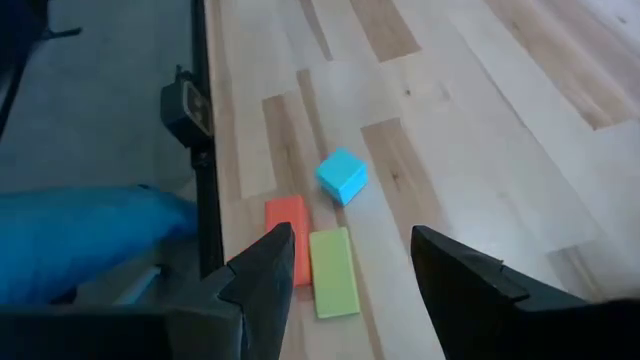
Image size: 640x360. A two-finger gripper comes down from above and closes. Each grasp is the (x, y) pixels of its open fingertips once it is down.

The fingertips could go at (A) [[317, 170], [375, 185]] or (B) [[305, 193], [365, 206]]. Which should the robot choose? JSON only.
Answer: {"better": "A", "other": "blocked"}

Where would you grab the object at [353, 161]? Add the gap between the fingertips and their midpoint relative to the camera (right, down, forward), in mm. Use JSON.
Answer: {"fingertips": [[303, 176], [385, 189]], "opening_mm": 72, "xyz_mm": [16, 1, 273]}

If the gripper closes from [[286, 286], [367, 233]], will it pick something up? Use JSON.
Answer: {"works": true}

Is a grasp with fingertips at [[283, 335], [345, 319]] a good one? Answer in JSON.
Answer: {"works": false, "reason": "slips"}

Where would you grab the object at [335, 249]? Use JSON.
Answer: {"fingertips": [[288, 273], [360, 228]]}

